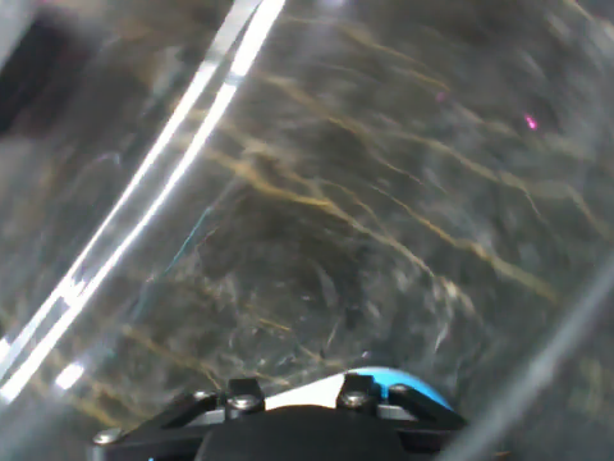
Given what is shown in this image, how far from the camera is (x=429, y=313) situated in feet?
0.993

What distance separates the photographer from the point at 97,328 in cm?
29.2

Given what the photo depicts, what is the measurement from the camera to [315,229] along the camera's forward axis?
0.954 ft

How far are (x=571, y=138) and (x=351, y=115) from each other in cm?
11.2

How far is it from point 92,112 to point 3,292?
0.328 ft

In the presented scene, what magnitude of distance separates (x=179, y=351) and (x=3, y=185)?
11.8 cm

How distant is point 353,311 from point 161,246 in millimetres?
103

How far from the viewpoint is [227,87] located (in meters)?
0.277

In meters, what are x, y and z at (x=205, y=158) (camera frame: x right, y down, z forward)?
(-0.050, -0.035, 0.282)

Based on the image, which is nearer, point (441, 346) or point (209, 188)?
point (209, 188)

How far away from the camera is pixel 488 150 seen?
0.290 m

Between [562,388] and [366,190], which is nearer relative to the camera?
[366,190]

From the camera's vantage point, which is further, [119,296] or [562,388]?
[562,388]

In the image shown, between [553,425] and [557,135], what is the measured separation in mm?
155

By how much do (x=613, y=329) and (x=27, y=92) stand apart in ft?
1.048

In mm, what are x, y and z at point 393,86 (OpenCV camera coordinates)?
(42, -70, 281)

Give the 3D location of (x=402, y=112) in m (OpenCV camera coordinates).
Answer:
(0.047, -0.058, 0.283)

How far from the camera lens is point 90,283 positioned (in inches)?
11.38

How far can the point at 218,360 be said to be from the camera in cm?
30.0

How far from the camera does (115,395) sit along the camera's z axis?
29.8 cm

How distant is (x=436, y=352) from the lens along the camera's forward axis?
1.003 ft
